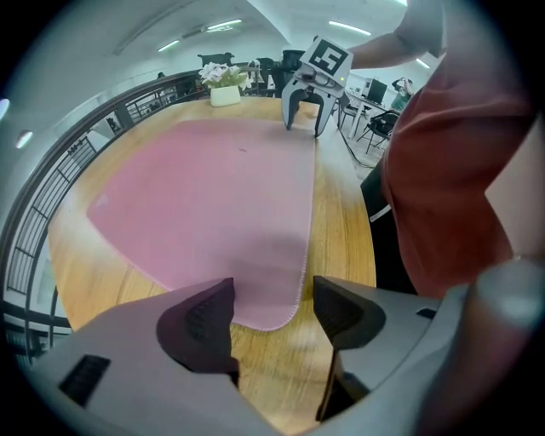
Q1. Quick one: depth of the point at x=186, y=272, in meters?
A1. Depth: 0.103 m.

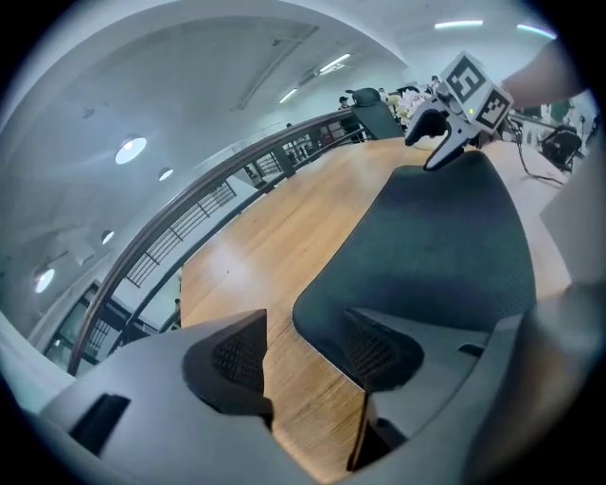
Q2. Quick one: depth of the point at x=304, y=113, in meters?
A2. Depth: 5.220 m.

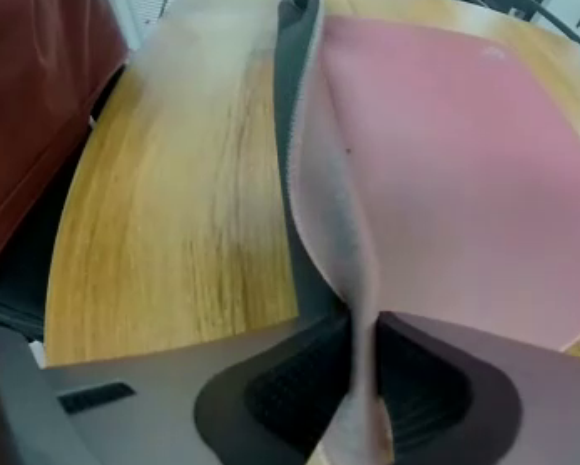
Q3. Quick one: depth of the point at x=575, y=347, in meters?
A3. Depth: 0.105 m.

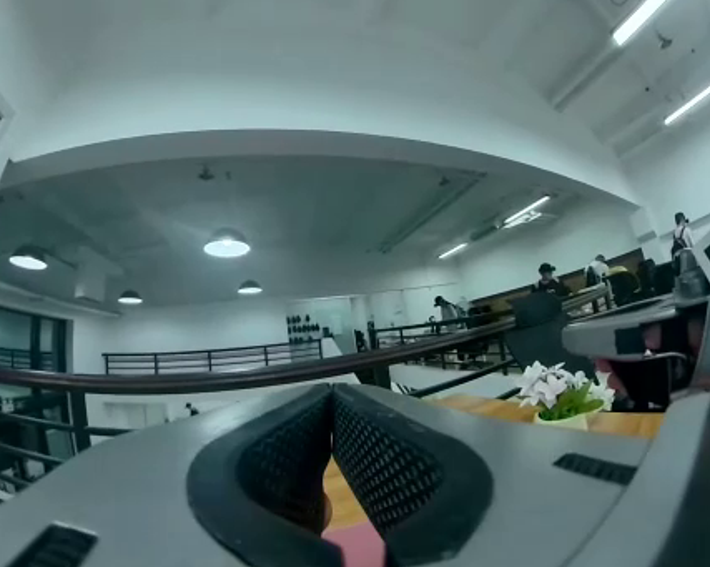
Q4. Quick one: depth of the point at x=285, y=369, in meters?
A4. Depth: 1.007 m.

